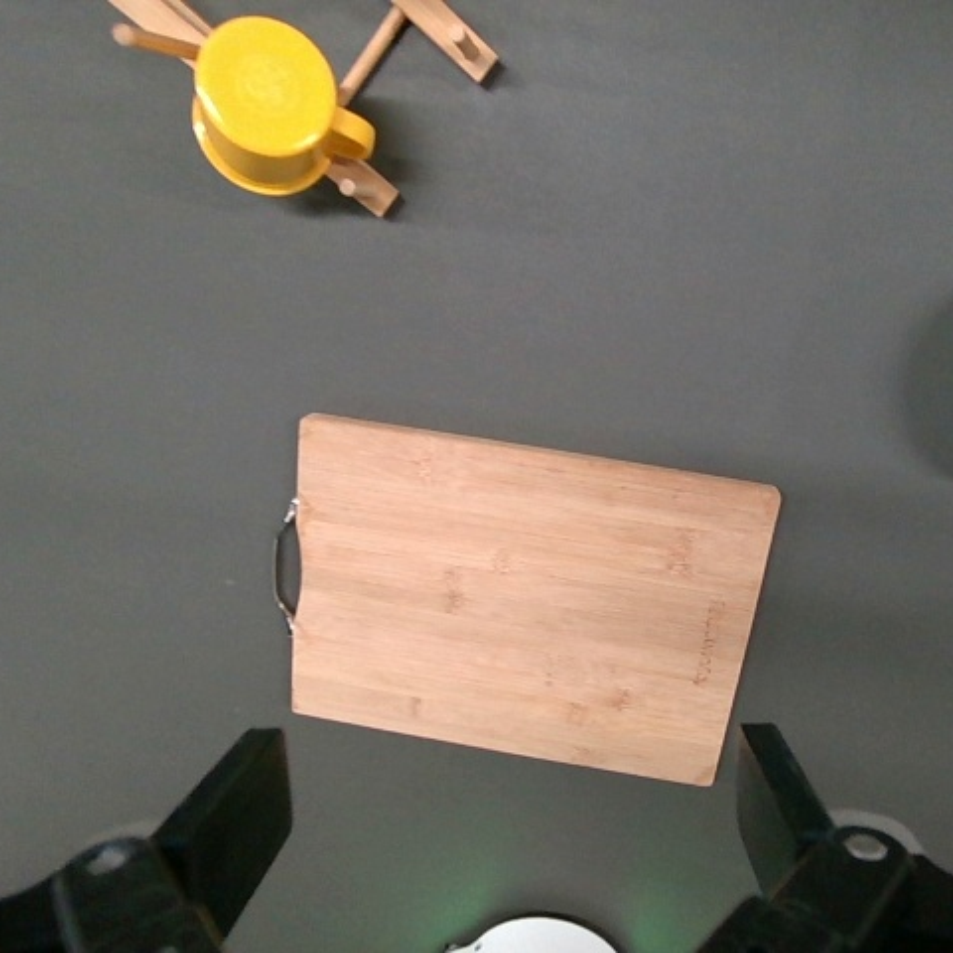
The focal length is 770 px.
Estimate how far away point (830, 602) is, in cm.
54.2
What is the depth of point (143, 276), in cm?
52.1
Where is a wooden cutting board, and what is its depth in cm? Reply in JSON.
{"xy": [521, 600], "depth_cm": 55.2}
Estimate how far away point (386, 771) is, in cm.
61.8
